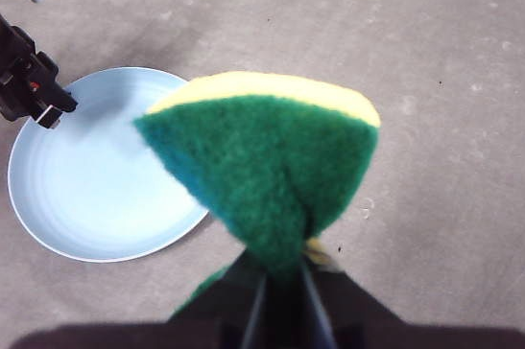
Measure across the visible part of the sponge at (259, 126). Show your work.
Actual size ~ 4.8 cm
Edges: (210, 77), (342, 210)
Size in the image = sqrt((342 - 210)**2 + (210 - 77)**2) = 187 px
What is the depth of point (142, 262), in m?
0.396
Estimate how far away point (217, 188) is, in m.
0.101
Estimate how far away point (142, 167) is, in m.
0.441
